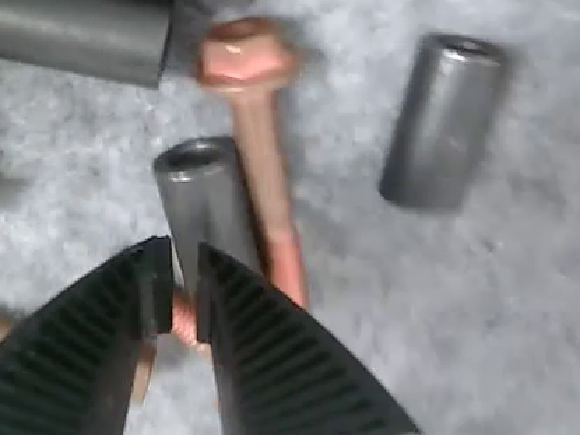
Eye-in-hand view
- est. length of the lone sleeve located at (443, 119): 3.7 centimeters
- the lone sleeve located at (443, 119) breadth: 1.8 centimeters
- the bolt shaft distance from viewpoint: 13.3 centimeters
